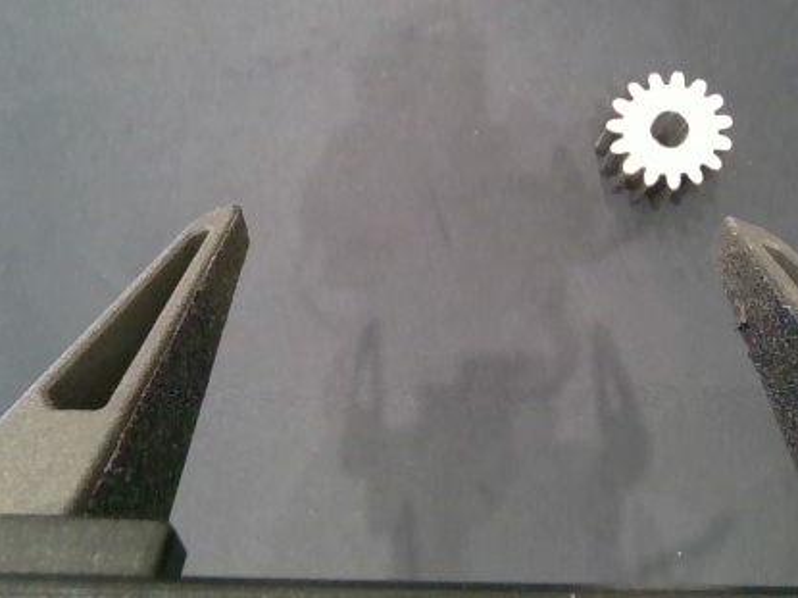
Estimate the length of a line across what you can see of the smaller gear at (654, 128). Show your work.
Actual size ≈ 4.3 cm
Endpoints: (627, 101), (702, 175)
Size in the image = √((702 − 627)² + (175 − 101)²) = 105 px
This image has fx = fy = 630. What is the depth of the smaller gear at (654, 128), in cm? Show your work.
Distance from the camera = focal length × actual size / size in the image = 630 × 4.3 / 105 = 25.8 cm
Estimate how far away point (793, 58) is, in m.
0.29
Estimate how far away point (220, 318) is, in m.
0.11
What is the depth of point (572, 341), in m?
0.28
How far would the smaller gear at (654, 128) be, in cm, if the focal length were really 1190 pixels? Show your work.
Distance from the camera = focal length × actual size / size in the image = 1190 × 4.3 / 105 = 48.7 cm
